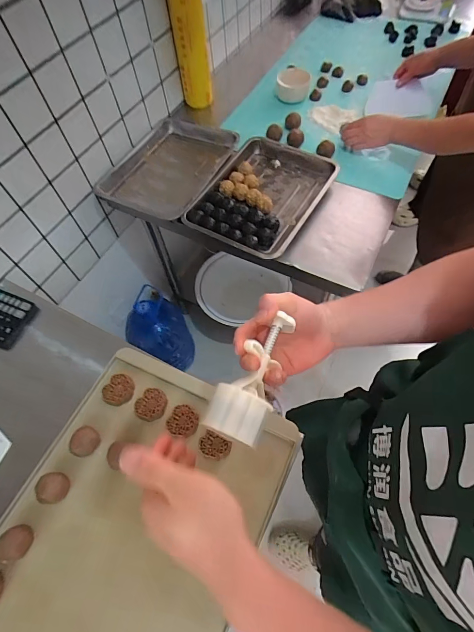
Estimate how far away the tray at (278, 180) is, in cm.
84.4
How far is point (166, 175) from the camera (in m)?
0.898
